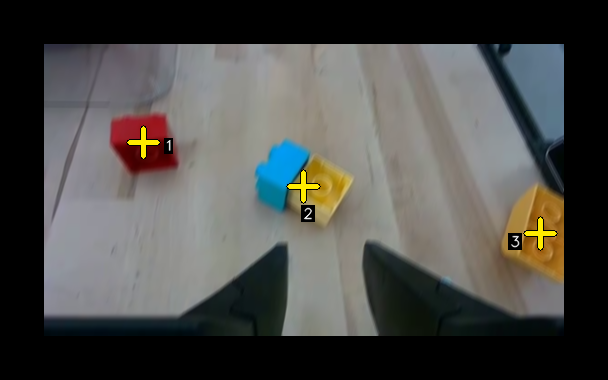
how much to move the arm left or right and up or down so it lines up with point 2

1 cm to the left, then 0 cm up

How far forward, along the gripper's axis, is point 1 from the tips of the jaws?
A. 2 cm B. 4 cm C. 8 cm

C

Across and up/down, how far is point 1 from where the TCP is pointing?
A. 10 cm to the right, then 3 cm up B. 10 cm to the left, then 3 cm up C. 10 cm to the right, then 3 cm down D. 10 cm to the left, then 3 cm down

B

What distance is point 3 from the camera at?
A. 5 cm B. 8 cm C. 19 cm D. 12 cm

C

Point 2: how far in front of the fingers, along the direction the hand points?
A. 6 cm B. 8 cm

B

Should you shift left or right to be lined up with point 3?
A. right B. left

A

